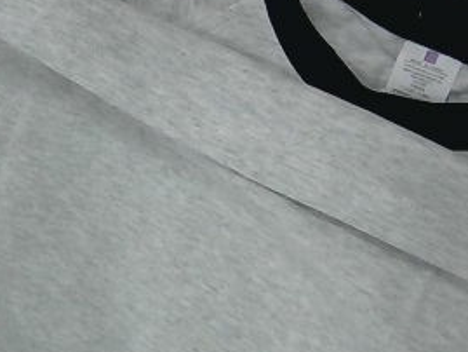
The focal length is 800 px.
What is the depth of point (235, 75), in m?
0.384
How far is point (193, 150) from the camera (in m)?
0.395
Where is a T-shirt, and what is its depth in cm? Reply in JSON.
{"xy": [192, 288], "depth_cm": 39.9}
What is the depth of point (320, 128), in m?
0.368
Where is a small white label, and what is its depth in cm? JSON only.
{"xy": [423, 74], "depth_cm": 34.9}
